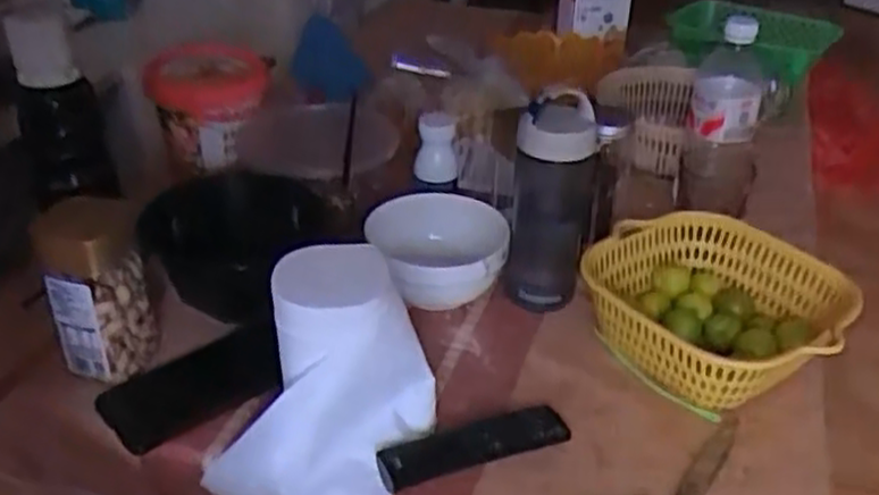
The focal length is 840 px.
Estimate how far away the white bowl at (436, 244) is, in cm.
81.6
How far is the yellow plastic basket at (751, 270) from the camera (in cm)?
73.6
